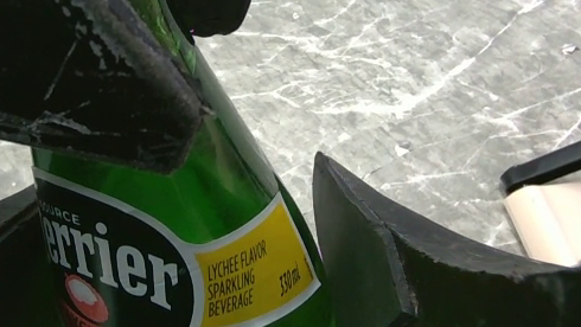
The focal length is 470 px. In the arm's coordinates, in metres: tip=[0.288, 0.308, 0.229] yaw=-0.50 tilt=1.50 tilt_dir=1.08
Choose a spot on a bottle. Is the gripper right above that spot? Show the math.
Bottle: at (174, 289)
Spot straight below the gripper: (205, 166)
Offset right in the image ≈ 0.001 m
Offset up in the image ≈ -0.048 m
Image right, in the arm's axes = (cos(yaw), sin(yaw)) = (cos(-0.50), sin(-0.50)) = (0.878, -0.479)
Image up, in the arm's axes = (-sin(yaw), cos(yaw)) = (0.479, 0.878)
Move = offset right × image right + offset up × image up = 0.001 × (0.878, -0.479) + (-0.048) × (0.479, 0.878) = (-0.022, -0.043) m
Target = tip + move = (0.288, 0.308) + (-0.022, -0.043) = (0.266, 0.265) m
Distance to move = √((-0.022)² + (-0.043)²) = 0.048 m
Lined up (within 0.02 m)? 0.048 ≥ 0.02, so no
